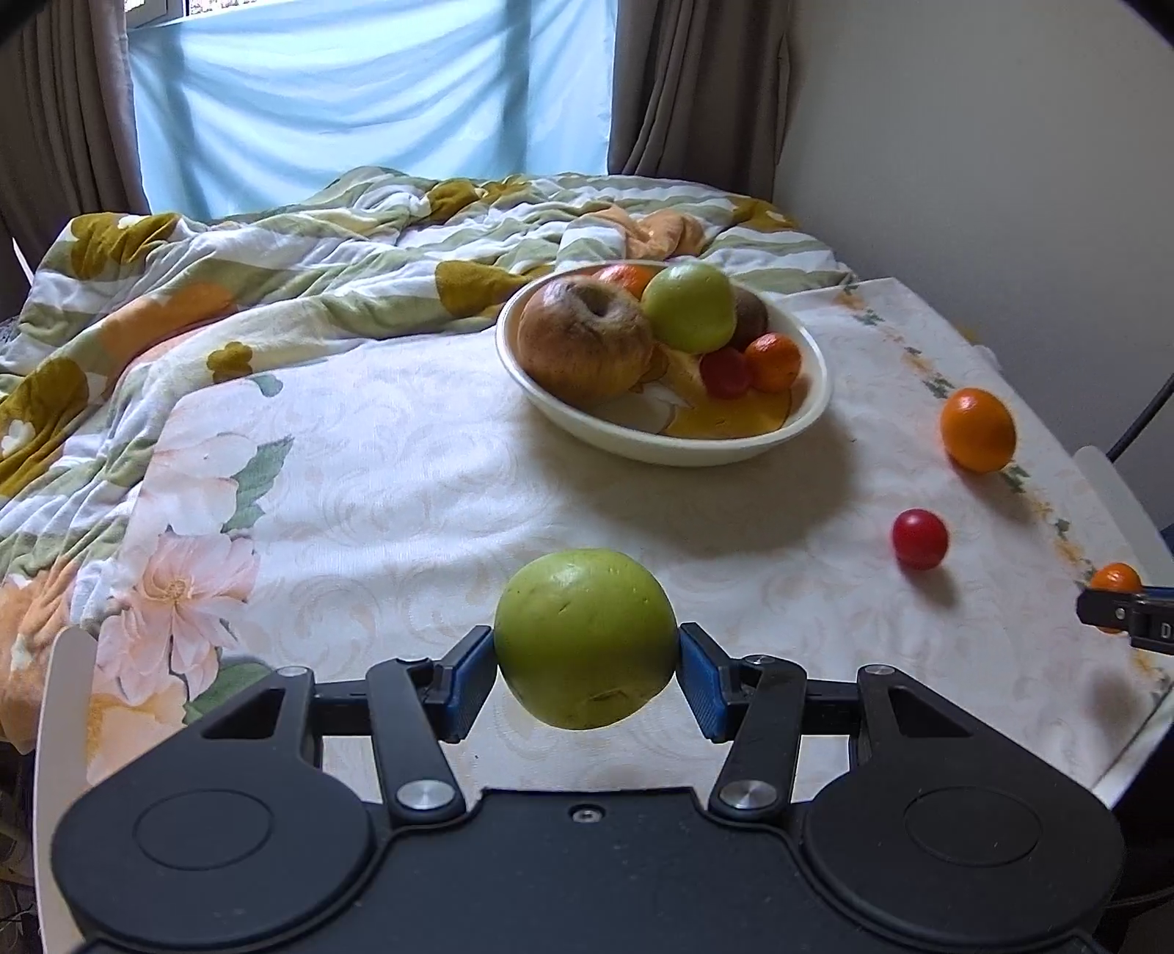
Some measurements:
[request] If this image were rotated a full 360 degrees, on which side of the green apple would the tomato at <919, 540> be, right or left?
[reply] right
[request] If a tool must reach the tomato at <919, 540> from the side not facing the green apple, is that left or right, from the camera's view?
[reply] right
